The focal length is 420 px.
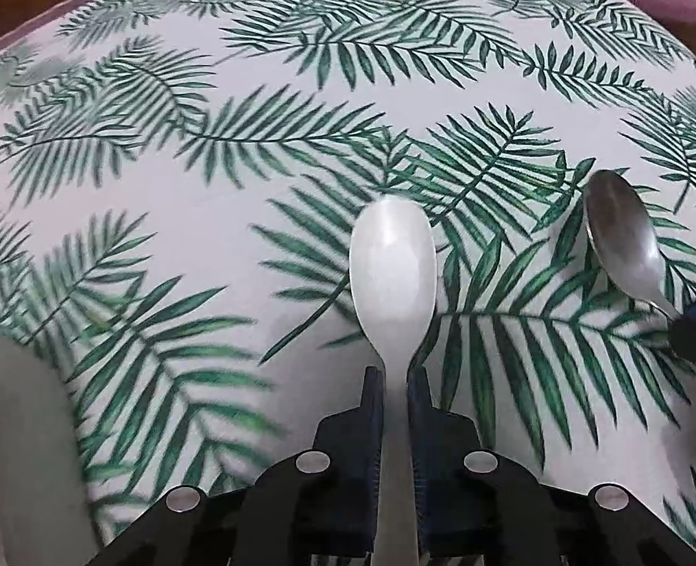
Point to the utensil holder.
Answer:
[12, 426]

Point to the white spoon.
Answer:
(393, 276)

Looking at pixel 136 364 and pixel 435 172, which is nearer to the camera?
pixel 136 364

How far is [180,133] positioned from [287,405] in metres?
0.16

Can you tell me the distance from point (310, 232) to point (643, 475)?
0.17 meters

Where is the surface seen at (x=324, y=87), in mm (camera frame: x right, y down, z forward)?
(-15, -111, 222)

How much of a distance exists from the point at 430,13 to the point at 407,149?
16.3 cm

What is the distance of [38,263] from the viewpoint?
180 mm

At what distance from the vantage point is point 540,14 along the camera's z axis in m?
0.27

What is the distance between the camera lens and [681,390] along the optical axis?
129 mm

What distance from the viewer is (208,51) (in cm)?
25.9

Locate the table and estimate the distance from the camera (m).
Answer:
(190,192), 0.191 m

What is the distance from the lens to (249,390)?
145mm

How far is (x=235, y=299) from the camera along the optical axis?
6.40 inches

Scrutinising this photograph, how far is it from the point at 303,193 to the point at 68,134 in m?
0.19

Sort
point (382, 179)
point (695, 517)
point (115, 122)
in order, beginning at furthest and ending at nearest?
1. point (115, 122)
2. point (382, 179)
3. point (695, 517)

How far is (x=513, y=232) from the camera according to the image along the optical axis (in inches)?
6.69

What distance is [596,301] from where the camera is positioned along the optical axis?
152mm

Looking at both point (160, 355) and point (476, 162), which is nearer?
point (160, 355)

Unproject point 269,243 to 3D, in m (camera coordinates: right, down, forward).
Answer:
(-0.033, -0.016, 0.174)
